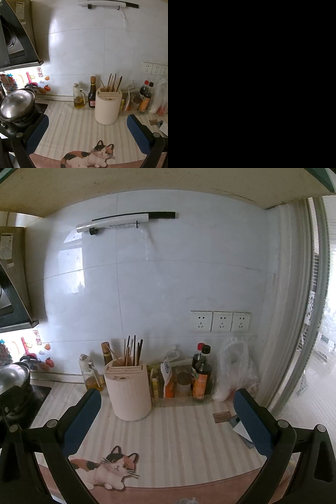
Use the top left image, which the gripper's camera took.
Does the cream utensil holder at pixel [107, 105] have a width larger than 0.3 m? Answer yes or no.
no
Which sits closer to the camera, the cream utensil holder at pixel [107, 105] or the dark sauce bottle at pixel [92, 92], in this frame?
cream utensil holder
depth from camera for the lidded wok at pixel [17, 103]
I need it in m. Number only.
0.507
